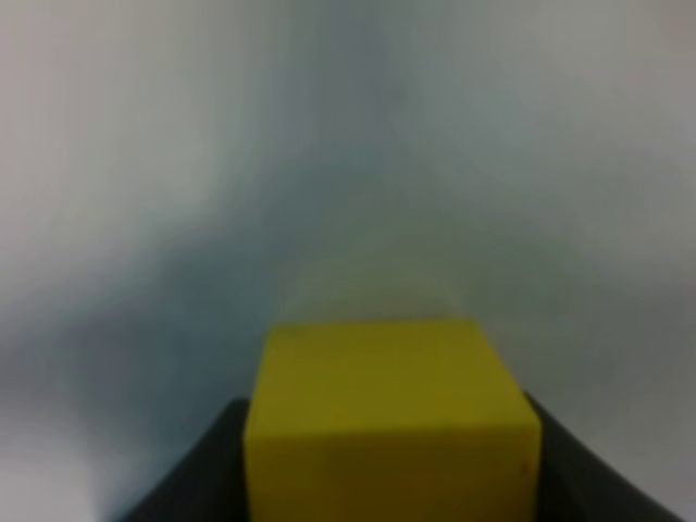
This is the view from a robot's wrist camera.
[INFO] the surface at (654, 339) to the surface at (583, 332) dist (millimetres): 14
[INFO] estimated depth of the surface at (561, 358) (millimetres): 129
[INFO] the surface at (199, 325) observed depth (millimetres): 121
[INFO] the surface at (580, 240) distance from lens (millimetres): 123
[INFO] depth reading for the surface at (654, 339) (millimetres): 129
